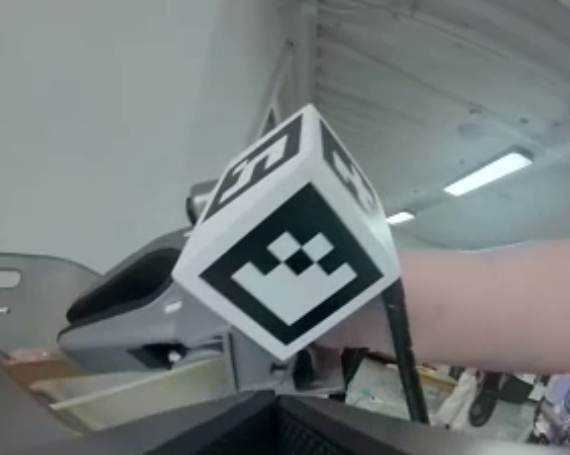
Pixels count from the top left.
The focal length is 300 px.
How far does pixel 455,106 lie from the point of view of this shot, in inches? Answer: Its depth is about 85.7 inches.
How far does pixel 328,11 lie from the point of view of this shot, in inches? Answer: Its depth is about 69.0 inches.
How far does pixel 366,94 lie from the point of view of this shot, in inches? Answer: Its depth is about 99.6 inches.
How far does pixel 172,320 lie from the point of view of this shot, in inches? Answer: Its depth is about 5.2 inches.
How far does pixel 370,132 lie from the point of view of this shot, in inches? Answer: Its depth is about 124.5 inches.
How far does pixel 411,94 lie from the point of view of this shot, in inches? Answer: Its depth is about 90.1 inches.
